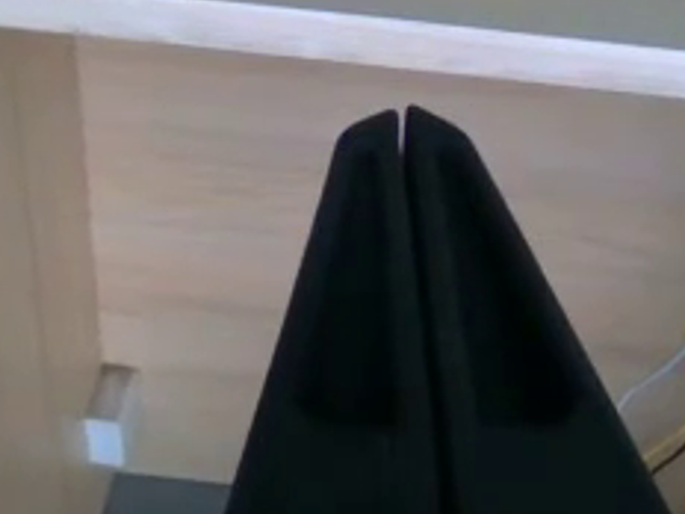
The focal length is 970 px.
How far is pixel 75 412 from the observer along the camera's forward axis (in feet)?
3.188

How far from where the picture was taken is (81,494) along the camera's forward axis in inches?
41.25

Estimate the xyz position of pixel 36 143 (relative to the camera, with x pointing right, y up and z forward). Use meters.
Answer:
(-0.242, 0.089, 0.739)

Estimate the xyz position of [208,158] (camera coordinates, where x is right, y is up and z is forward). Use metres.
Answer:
(-0.127, 0.091, 0.881)

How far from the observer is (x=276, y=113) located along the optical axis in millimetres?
848

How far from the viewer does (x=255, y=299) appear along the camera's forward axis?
39.40 inches

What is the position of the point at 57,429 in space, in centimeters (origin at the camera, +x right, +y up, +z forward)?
(-27.4, -16.4, 91.8)

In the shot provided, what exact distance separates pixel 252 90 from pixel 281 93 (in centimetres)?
2.6

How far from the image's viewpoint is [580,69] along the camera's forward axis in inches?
12.42

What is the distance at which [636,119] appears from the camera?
0.843m

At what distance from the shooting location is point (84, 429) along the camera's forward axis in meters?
1.025

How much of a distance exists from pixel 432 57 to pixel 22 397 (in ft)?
1.936

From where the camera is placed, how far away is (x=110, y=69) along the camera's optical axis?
82.1cm

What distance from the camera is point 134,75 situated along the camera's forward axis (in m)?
0.825
